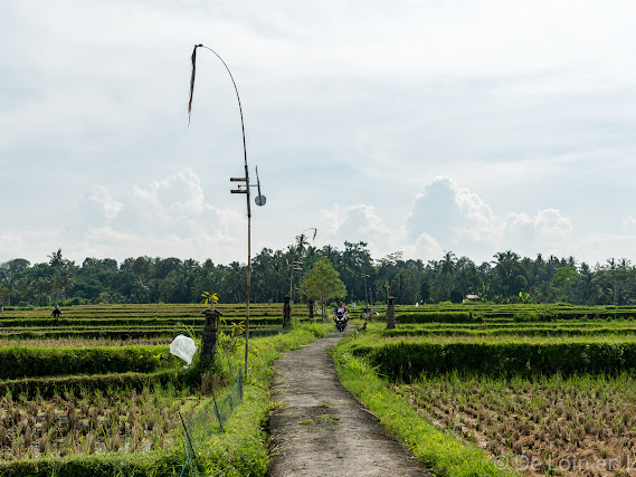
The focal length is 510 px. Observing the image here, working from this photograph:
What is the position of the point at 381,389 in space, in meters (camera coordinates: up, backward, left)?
(-3.99, -13.45, -1.68)

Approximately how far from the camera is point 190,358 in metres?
14.5

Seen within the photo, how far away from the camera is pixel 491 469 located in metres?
7.13

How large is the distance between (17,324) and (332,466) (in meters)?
39.4

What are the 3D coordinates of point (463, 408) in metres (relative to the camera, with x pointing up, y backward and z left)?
(-4.05, -12.10, -3.46)

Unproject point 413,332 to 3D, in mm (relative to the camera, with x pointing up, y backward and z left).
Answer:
(-4657, -25170, -4702)

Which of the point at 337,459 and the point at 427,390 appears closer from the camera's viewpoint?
the point at 337,459

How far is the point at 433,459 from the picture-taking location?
25.6 feet

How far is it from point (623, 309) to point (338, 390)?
180 feet

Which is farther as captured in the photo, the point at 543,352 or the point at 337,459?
the point at 543,352

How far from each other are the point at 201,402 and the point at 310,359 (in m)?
7.76

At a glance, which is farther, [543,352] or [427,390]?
[543,352]

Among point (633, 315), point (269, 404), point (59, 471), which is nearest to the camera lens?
point (59, 471)

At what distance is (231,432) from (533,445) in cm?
539

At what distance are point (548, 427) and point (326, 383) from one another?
583 cm

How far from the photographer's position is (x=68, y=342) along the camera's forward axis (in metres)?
21.7

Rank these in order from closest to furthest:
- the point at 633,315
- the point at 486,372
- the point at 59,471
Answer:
the point at 59,471, the point at 486,372, the point at 633,315

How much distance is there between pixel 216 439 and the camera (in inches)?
315

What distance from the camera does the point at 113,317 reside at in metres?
41.7

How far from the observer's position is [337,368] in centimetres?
1665

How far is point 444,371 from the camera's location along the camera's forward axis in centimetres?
1741

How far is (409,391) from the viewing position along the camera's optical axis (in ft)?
48.0

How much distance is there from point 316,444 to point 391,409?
2.95m
